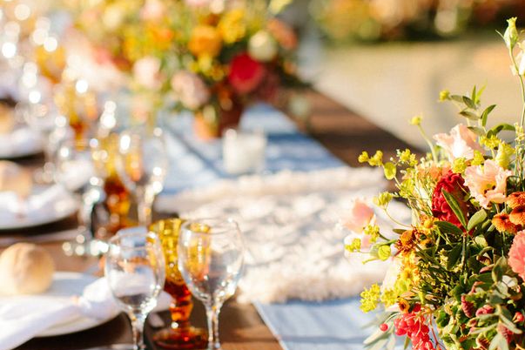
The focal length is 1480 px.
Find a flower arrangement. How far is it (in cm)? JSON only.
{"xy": [211, 42], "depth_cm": 275.9}
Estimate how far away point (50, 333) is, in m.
1.780
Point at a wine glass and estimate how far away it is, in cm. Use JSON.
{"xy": [136, 292], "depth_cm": 171.1}
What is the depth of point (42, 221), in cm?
222.0
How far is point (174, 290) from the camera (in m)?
1.859
